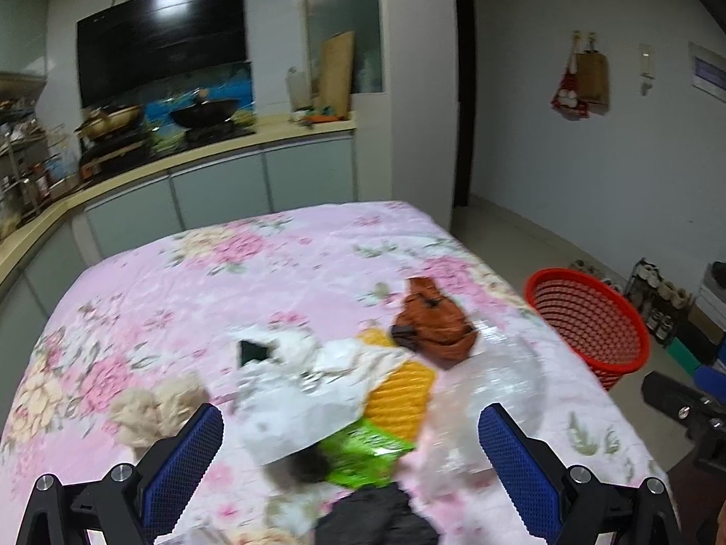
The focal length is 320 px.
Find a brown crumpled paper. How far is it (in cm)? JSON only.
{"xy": [434, 326], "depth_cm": 24.9}
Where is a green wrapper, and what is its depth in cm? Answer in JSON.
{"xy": [362, 449], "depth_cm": 18.0}
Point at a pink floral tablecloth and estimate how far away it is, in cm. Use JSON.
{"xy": [205, 297], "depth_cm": 35.9}
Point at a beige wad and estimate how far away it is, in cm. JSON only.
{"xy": [156, 408], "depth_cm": 20.6}
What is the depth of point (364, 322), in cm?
31.6
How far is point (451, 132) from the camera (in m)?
1.032
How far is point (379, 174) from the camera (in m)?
1.115
